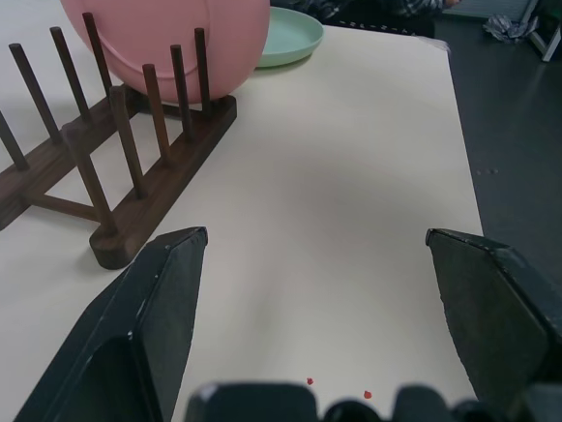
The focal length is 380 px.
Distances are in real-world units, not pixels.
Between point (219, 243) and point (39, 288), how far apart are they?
0.342 feet

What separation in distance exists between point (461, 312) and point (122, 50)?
12.26 inches

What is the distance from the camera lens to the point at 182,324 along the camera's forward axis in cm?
8.0

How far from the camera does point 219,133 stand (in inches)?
12.66

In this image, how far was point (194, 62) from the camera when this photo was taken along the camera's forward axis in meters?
0.290

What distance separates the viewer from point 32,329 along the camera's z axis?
0.650ft

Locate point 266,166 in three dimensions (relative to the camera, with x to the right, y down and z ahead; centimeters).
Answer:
(-1.1, -3.5, 30.5)

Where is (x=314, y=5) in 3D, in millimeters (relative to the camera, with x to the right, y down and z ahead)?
(116, -703, 1284)

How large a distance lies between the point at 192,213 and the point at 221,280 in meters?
0.061

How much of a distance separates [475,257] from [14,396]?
20.2cm

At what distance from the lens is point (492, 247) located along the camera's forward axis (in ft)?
0.256

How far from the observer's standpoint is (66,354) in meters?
0.060

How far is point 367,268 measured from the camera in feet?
0.770

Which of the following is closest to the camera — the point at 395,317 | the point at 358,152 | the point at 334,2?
the point at 395,317

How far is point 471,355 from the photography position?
0.081m

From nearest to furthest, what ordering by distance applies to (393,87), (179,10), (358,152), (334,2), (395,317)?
(395,317), (179,10), (358,152), (393,87), (334,2)

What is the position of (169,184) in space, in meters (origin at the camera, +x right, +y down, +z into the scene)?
(-0.075, -0.018, 0.260)

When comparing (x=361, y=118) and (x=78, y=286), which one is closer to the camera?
(x=78, y=286)

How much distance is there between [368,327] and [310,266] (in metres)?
0.050

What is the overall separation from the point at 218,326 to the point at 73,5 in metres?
0.264

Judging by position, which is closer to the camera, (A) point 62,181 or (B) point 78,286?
(B) point 78,286

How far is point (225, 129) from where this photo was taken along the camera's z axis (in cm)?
33.5
